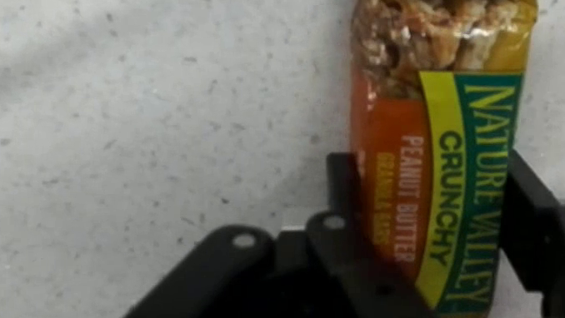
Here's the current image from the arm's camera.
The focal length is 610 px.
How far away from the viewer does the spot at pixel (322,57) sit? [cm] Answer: 16.4
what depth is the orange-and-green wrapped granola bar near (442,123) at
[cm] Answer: 13.6
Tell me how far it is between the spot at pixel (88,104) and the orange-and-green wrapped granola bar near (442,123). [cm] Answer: 9.5
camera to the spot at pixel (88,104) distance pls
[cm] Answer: 16.8
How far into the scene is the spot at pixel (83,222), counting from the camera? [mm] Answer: 182
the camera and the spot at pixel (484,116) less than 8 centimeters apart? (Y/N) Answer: N
